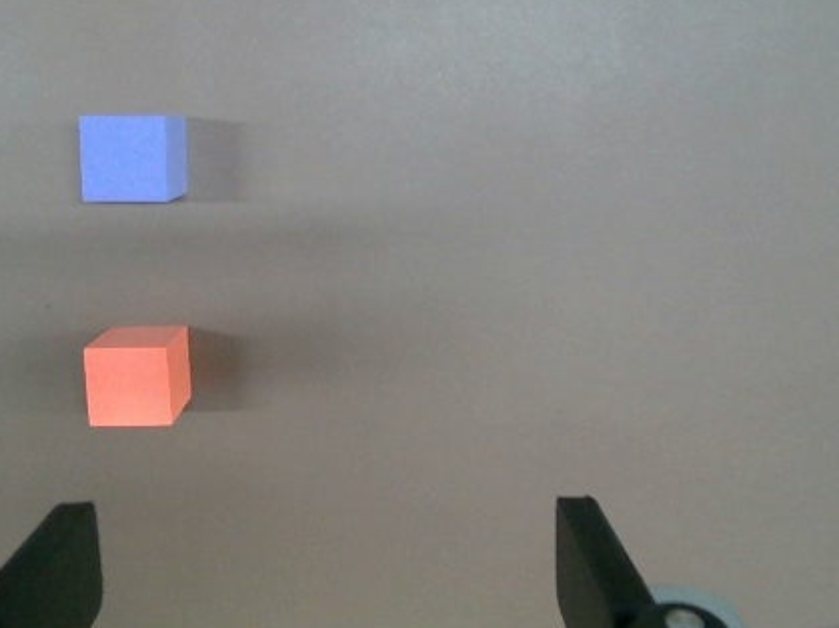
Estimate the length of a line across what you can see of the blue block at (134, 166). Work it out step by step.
True size ≈ 5.8 cm
Endpoints: (134, 117), (134, 201)
Apparent size = 201 − 117 = 84 px
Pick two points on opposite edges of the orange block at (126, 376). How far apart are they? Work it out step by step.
True size ≈ 7.4 cm
Endpoints: (87, 376), (189, 376)
Apparent size = 189 − 87 = 102 px
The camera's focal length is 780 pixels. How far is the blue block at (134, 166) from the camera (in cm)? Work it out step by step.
Distance from the camera = focal length × true size ÷ apparent size = 780 × 5.8 ÷ 84 = 53.9 cm
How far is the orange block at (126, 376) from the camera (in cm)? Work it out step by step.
Distance from the camera = focal length × true size ÷ apparent size = 780 × 7.4 ÷ 102 = 56.6 cm
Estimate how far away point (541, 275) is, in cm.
61.2
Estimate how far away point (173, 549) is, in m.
0.655
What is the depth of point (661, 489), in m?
0.639
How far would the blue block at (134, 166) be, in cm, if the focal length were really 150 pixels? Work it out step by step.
Distance from the camera = focal length × true size ÷ apparent size = 150 × 5.8 ÷ 84 = 10.4 cm
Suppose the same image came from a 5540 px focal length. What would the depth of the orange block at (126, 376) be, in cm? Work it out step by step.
Distance from the camera = focal length × true size ÷ apparent size = 5540 × 7.4 ÷ 102 = 401.9 cm
